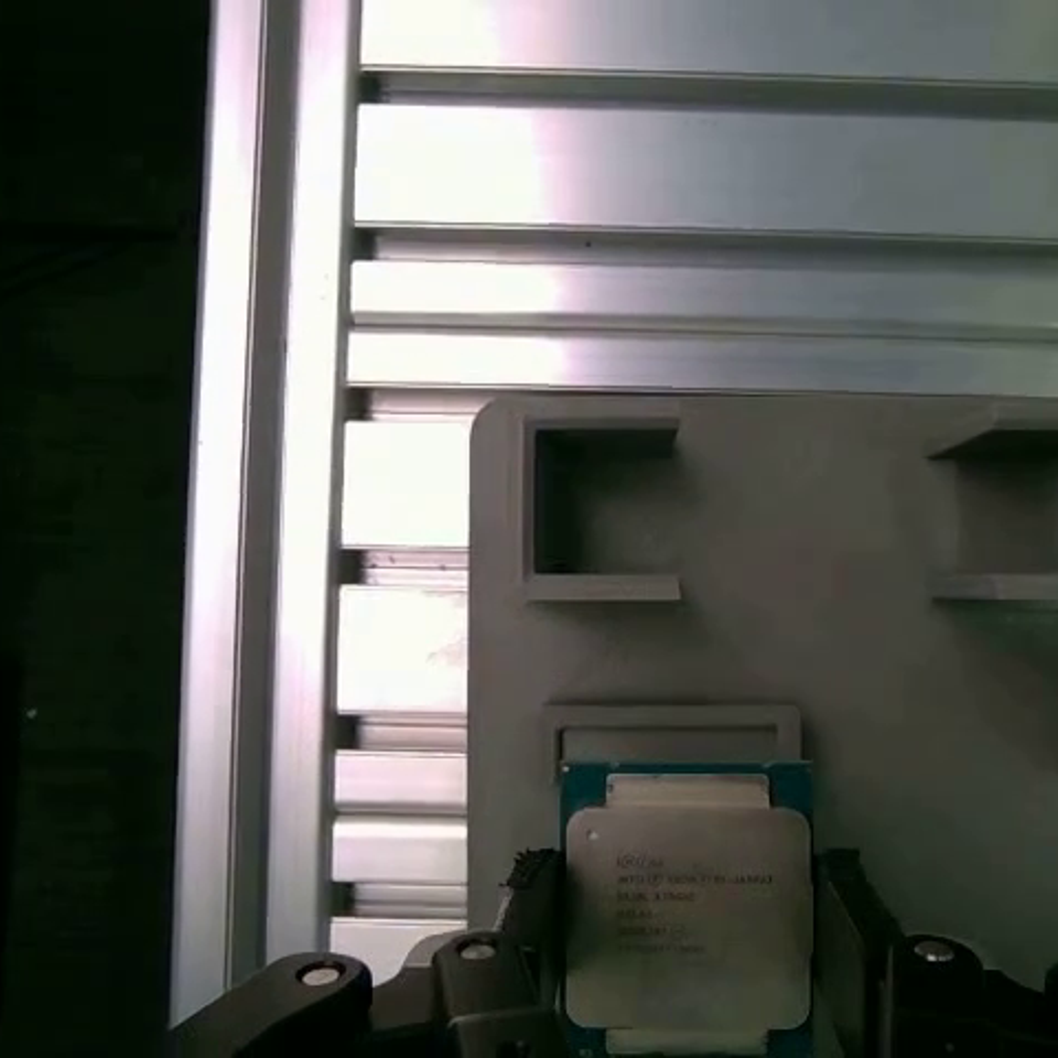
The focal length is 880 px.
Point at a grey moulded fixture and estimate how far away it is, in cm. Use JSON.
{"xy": [1045, 490], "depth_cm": 20.0}
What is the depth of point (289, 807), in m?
0.21
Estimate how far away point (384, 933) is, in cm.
20.7
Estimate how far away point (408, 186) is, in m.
0.22
